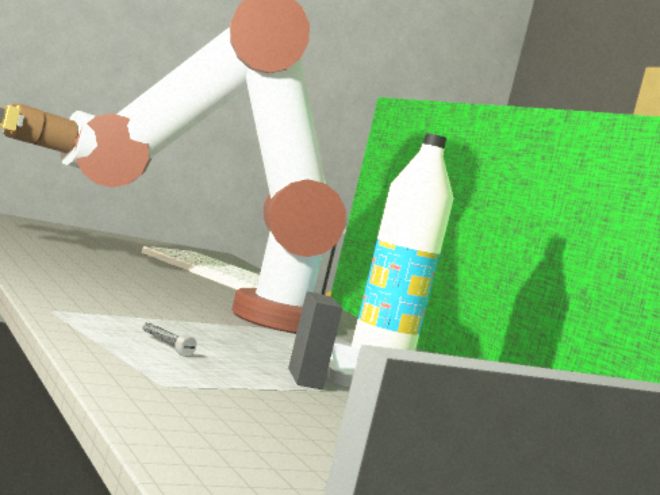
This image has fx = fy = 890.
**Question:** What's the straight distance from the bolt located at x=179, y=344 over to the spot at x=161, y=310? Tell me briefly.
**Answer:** Best guess: 0.8 feet.

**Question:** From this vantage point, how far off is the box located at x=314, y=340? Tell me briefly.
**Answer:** About 3.1 feet.

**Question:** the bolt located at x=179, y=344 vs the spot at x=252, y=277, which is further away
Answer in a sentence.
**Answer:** I think the spot at x=252, y=277.

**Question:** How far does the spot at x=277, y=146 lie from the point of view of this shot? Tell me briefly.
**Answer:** About 4.0 feet.

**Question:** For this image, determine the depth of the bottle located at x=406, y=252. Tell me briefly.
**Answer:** 3.9 feet.

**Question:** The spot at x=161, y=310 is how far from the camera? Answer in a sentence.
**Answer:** Its depth is about 3.9 feet.

